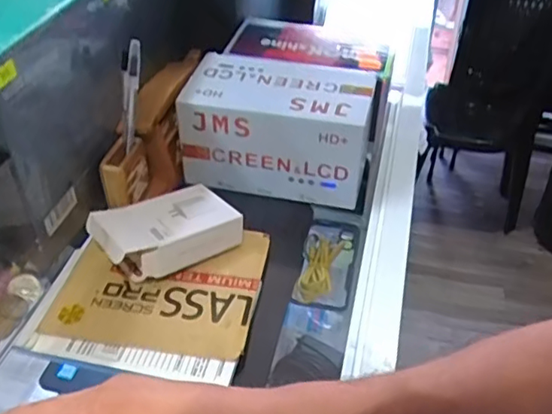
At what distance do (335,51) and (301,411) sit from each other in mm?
416

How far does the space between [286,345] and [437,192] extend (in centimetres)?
134.2

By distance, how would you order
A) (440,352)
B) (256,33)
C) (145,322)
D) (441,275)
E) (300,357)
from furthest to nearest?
(441,275) → (440,352) → (300,357) → (256,33) → (145,322)

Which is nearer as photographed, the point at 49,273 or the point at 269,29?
the point at 49,273

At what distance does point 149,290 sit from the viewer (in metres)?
0.461

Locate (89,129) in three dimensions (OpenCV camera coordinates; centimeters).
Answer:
(-16.3, -6.7, 50.2)

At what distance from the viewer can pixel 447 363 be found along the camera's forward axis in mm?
326

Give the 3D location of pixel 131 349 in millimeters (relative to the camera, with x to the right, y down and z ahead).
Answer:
(-106, 104, 420)

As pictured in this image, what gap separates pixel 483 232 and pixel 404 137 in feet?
5.296

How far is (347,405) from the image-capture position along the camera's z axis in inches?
10.47

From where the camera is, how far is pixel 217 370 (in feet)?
1.341

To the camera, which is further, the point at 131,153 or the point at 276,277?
the point at 276,277

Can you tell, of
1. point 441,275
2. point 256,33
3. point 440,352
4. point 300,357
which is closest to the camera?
point 256,33

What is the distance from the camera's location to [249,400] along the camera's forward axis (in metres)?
0.254

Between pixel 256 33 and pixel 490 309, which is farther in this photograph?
pixel 490 309

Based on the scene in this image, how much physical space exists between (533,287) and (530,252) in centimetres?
17.1

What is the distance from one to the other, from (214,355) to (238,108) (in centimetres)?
21.5

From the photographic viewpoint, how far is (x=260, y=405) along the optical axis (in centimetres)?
25.1

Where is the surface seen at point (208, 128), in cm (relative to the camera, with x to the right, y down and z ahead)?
(-6.2, -7.2, 52.8)

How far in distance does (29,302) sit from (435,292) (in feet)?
5.229

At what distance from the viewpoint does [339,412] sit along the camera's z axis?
0.261 m

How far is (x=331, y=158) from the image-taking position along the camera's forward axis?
51.9 cm

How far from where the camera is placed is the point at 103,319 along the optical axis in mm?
438
